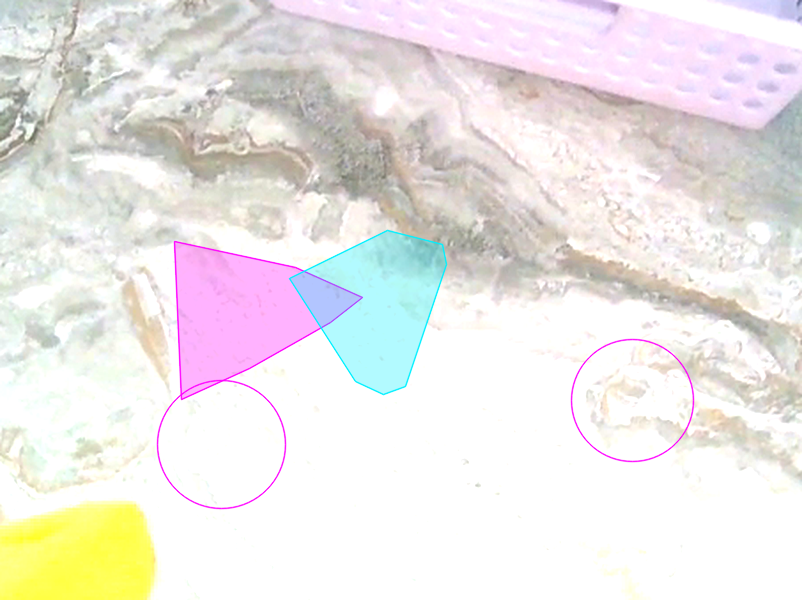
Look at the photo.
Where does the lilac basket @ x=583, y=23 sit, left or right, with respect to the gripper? right
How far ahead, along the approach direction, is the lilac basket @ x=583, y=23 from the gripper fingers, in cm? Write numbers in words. twenty-two centimetres
